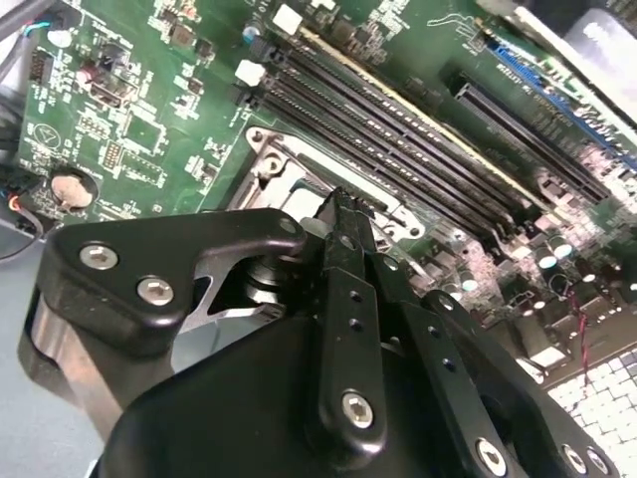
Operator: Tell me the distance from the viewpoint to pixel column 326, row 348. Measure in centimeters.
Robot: approx. 7.3 cm
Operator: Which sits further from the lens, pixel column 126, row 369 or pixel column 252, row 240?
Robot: pixel column 252, row 240
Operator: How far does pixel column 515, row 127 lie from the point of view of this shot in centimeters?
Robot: approx. 16.0 cm
